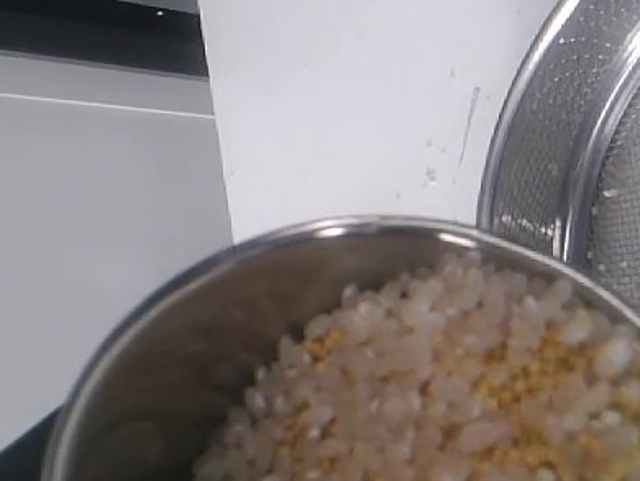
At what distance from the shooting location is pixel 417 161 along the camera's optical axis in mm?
398

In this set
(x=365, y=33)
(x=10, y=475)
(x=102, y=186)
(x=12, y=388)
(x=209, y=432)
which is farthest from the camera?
(x=102, y=186)

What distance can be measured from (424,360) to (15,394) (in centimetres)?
88.1

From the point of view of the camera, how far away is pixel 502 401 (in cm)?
9.1

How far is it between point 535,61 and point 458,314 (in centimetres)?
17.7

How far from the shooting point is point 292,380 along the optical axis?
10.3cm

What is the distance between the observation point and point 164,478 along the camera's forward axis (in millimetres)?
100

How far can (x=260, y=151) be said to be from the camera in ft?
1.829

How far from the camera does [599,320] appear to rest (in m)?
0.094

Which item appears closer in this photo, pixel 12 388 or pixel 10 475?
pixel 10 475

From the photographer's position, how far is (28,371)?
913 mm

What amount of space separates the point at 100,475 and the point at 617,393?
0.186 feet

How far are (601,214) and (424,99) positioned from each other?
0.136 metres

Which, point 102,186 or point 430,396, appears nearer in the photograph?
point 430,396

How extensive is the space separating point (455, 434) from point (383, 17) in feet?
1.201

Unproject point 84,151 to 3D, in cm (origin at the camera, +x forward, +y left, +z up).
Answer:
(104.9, 29.9, 11.3)

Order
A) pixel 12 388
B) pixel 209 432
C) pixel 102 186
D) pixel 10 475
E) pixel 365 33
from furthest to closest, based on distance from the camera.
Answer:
pixel 102 186 > pixel 12 388 > pixel 365 33 > pixel 209 432 > pixel 10 475

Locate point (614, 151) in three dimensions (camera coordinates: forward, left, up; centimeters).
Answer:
(27.7, -10.3, 3.1)

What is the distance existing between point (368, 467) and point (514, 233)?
0.208m

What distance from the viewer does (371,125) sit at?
1.429ft

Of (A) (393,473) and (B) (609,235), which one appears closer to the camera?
(A) (393,473)

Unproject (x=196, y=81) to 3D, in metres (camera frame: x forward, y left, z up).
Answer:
(1.188, 0.180, 0.233)

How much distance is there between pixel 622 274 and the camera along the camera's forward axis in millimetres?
273
